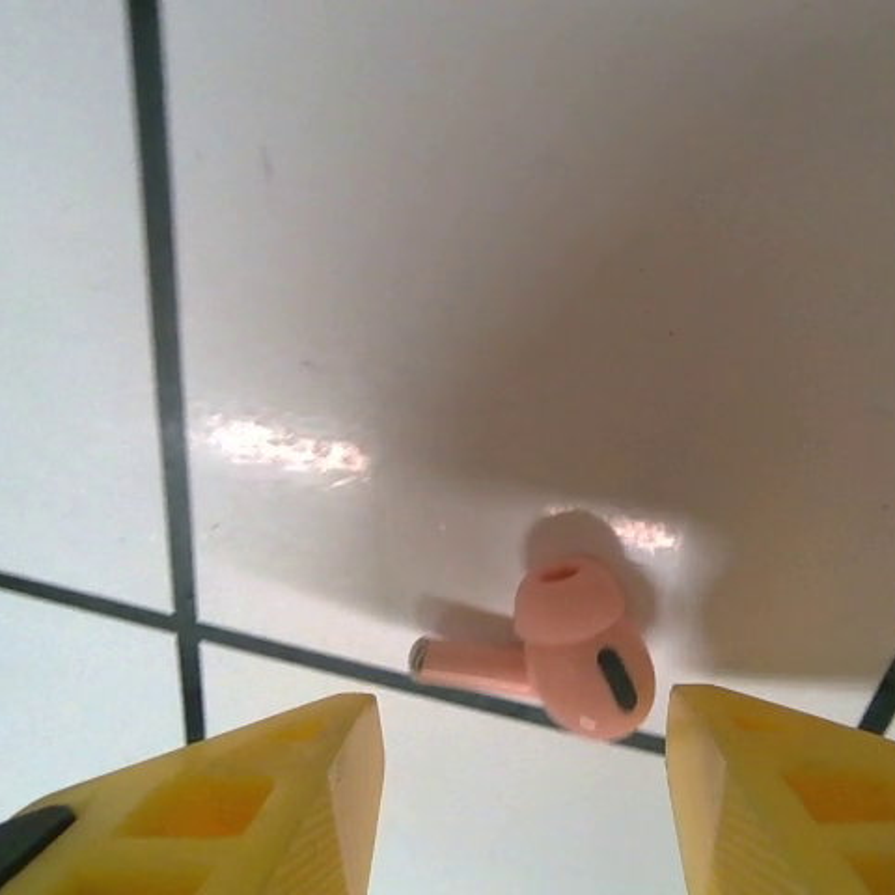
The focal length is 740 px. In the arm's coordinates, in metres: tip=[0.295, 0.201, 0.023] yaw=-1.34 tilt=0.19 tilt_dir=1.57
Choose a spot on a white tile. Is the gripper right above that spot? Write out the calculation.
White tile: pixel (34, 480)
Spot straight below the gripper: (531, 683)
Error right in the image ≈ -0.072 m
Error up in the image ≈ 0.024 m
Image right, in the arm's axes = (cos(yaw), sin(yaw)) = (cos(-1.34), sin(-1.34)) = (0.229, -0.973)
Image up, in the arm's axes = (-sin(yaw), cos(yaw)) = (0.973, 0.229)
Move = error right × image right + error up × image up = -0.072 × (0.229, -0.973) + 0.024 × (0.973, 0.229) = (0.007, 0.076) m
New position = tip + move = (0.295, 0.201) + (0.007, 0.076) = (0.302, 0.277) m
Distance to move = √(0.007² + 0.076²) = 0.076 m
Lined up (within 0.02 m)? 0.076 ≥ 0.02, so no
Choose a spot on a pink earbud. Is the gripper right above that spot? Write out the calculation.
Pink earbud: pixel (582, 657)
Spot straight below the gripper: (531, 683)
Error right in the image ≈ 0.008 m
Error up in the image ≈ 0.011 m
Image right, in the arm's axes = (cos(yaw), sin(yaw)) = (cos(-1.34), sin(-1.34)) = (0.229, -0.973)
Image up, in the arm's axes = (-sin(yaw), cos(yaw)) = (0.973, 0.229)
Move = error right × image right + error up × image up = 0.008 × (0.229, -0.973) + 0.011 × (0.973, 0.229) = (0.013, -0.005) m
New position = tip + move = (0.295, 0.201) + (0.013, -0.005) = (0.308, 0.196) m
Distance to move = √(0.013² + (-0.005)²) = 0.014 m
Lined up (within 0.02 m)? 0.014 < 0.02, so yes
